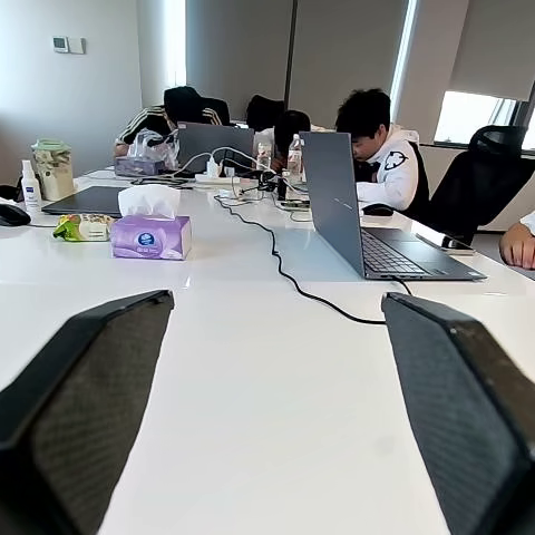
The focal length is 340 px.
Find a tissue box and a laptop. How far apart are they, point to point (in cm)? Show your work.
Tissue box: at (140, 236), depth ≈ 60.3 cm
Laptop: at (380, 253), depth ≈ 73.8 cm
Gap across the image ≈ 46.6 cm
Depth gap = 73.8 - 60.3 = 13.5 cm
Straight-line distance = sqrt(gap across the image^2 + depth gap^2) = sqrt(46.6^2 + 13.5^2) = 48.5 cm
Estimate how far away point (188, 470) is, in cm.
25.0
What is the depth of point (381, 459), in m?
0.272
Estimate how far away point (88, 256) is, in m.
0.602
